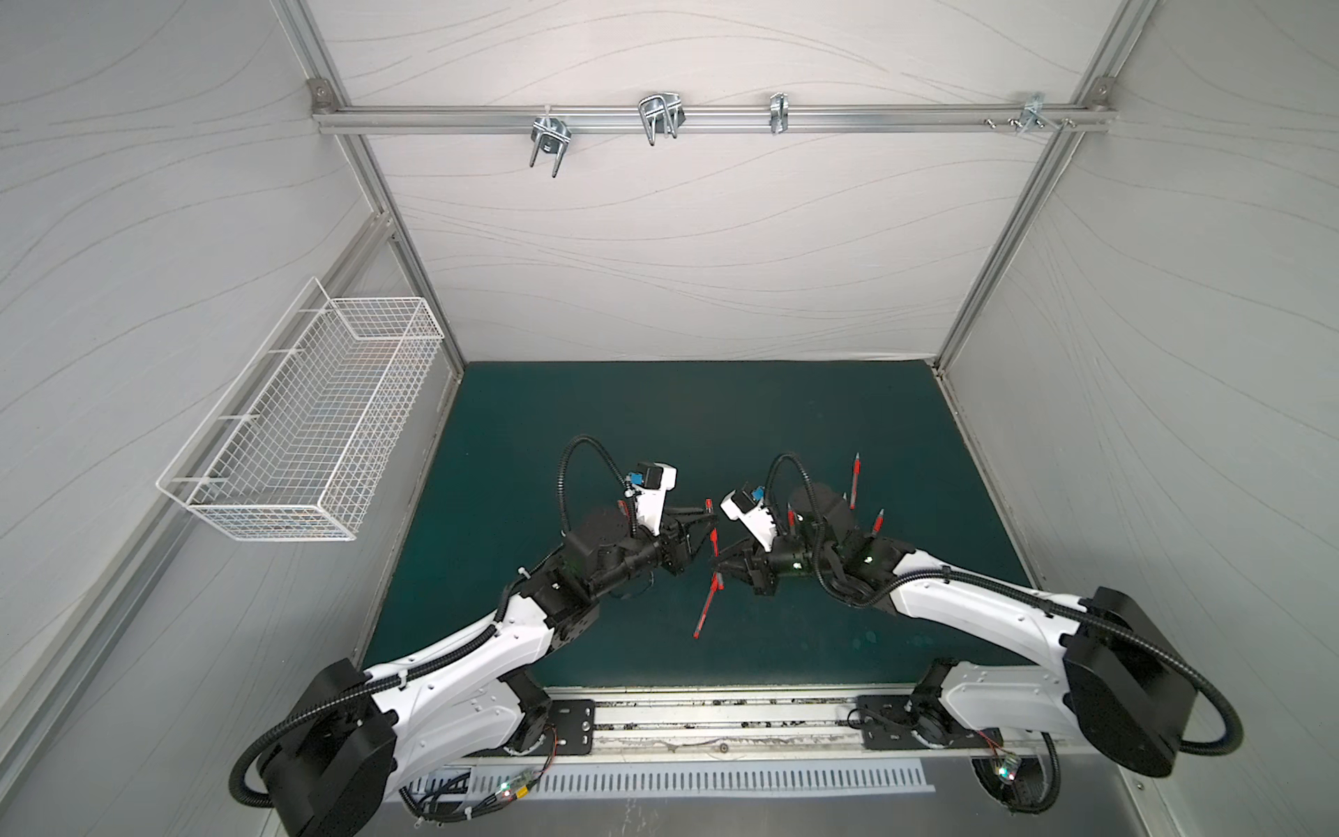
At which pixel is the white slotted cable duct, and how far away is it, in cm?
(476, 782), 71.1 cm
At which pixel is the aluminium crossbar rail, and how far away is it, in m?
(326, 118), 0.787 m
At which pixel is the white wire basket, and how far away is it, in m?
(305, 440), 0.700 m
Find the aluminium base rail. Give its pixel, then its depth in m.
(634, 726), 0.765 m
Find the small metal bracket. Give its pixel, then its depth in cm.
(780, 122), 79.7 cm
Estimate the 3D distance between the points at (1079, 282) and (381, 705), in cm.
112.2
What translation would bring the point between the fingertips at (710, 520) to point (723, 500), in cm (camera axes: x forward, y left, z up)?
-2.3, -1.8, 3.4
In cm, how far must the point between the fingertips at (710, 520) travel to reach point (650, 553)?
12.0
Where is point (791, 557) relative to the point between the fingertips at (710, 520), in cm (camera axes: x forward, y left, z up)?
-6.1, -10.7, -3.7
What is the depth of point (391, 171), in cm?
91.1
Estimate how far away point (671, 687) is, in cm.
79.6
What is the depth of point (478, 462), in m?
1.05
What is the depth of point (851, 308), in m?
1.17
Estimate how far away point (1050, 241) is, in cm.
93.1
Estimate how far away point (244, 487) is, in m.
0.62
